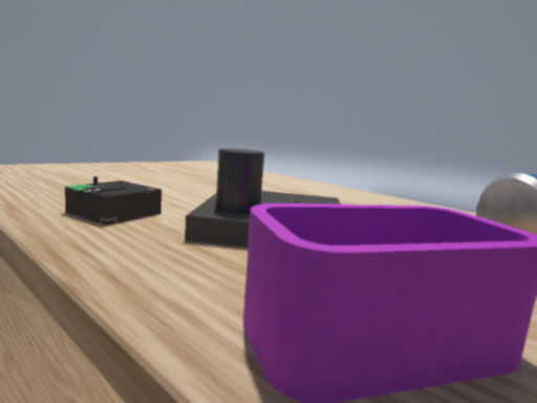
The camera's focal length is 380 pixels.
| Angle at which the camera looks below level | 12 degrees |
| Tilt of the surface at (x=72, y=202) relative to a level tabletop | 90 degrees |
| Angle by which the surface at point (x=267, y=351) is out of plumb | 0 degrees |
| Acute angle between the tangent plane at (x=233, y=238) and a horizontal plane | 90 degrees |
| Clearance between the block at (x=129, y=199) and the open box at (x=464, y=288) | 18.9 cm |
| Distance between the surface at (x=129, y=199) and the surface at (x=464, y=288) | 28.8 cm |
